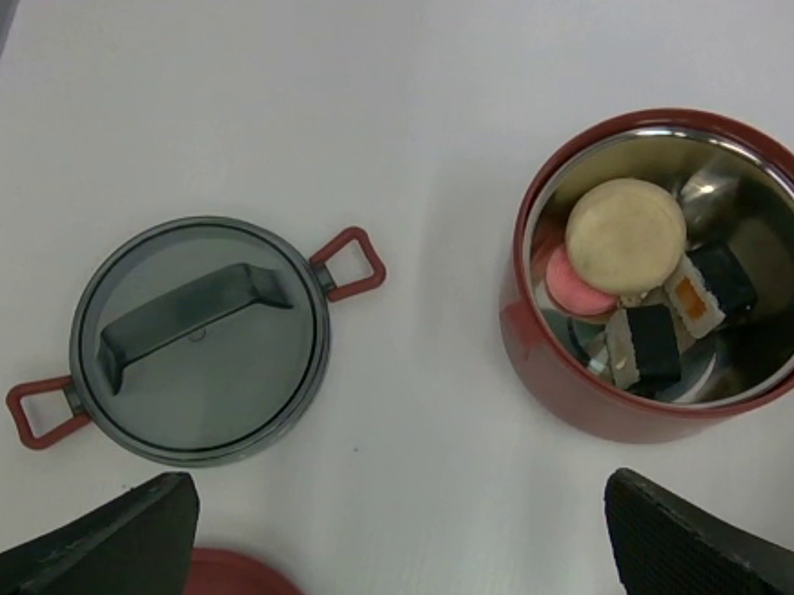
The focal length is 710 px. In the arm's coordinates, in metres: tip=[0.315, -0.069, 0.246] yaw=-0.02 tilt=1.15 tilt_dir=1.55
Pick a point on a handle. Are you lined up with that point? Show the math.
Handle: at (337, 292)
Going straight down, the gripper lands at: (403, 559)
Offset right in the image ≈ -0.036 m
Offset up in the image ≈ 0.146 m
Image right, in the arm's axes = (cos(yaw), sin(yaw)) = (cos(-0.02), sin(-0.02)) = (1.000, -0.020)
Image up, in the arm's axes = (-sin(yaw), cos(yaw)) = (0.020, 1.000)
Move = offset right · image right + offset up · image up = -0.036 · (1.000, -0.020) + 0.146 · (0.020, 1.000) = (-0.033, 0.147) m
Goal = tip + move = (0.315, -0.069) + (-0.033, 0.147) = (0.282, 0.078) m
Length of the move = √((-0.033)² + 0.147²) = 0.151 m
Lined up (within 0.02 m)? 0.151 ≥ 0.02, so no
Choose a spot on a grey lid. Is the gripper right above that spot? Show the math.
Grey lid: at (201, 324)
Going straight down, the gripper lands at: (403, 559)
Offset right in the image ≈ -0.100 m
Offset up in the image ≈ 0.112 m
Image right, in the arm's axes = (cos(yaw), sin(yaw)) = (cos(-0.02), sin(-0.02)) = (1.000, -0.020)
Image up, in the arm's axes = (-sin(yaw), cos(yaw)) = (0.020, 1.000)
Move = offset right · image right + offset up · image up = -0.100 · (1.000, -0.020) + 0.112 · (0.020, 1.000) = (-0.098, 0.114) m
Goal = tip + move = (0.315, -0.069) + (-0.098, 0.114) = (0.217, 0.045) m
Length of the move = √((-0.098)² + 0.114²) = 0.150 m
Lined up (within 0.02 m)? 0.150 ≥ 0.02, so no
